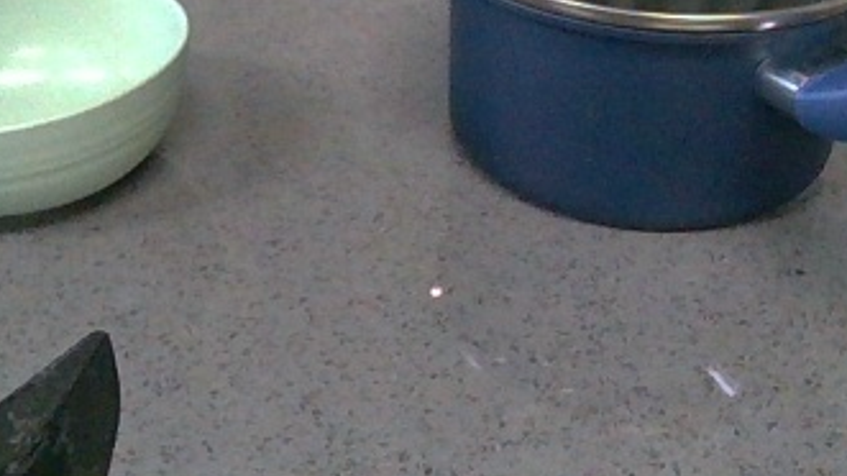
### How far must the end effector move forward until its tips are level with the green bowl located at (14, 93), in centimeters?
I'd say 31 cm.

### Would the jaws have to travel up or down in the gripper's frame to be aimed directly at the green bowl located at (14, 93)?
It's down.

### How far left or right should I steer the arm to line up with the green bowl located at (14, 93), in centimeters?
19 cm left, roughly.

